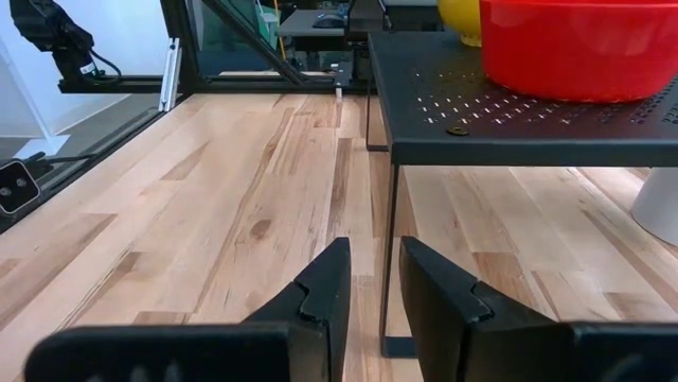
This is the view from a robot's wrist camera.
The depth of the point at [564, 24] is 0.171 meters.
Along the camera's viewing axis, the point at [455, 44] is 0.334 meters out.
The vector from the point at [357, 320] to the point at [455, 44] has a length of 0.271 meters.
